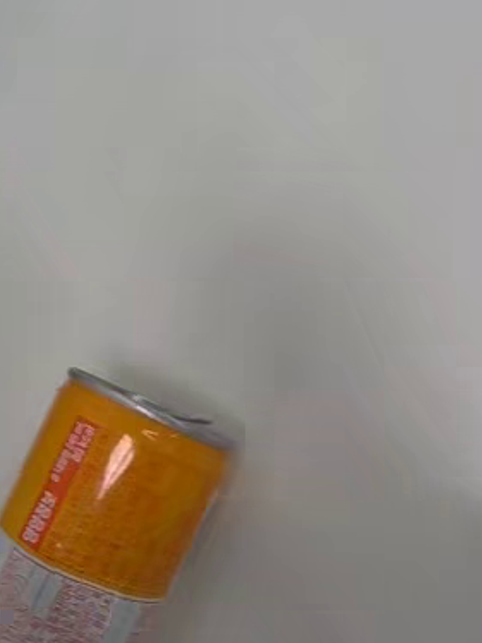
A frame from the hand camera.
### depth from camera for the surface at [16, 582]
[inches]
6.3 in or so.

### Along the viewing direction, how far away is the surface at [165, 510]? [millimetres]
It's roughly 167 mm from the lens.

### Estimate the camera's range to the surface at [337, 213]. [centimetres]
It's about 21.8 cm away.

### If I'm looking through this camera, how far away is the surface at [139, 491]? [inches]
Somewhere near 6.4 in.

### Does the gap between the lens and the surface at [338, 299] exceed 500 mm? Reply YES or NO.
NO

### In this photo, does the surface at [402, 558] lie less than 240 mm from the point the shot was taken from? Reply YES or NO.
YES

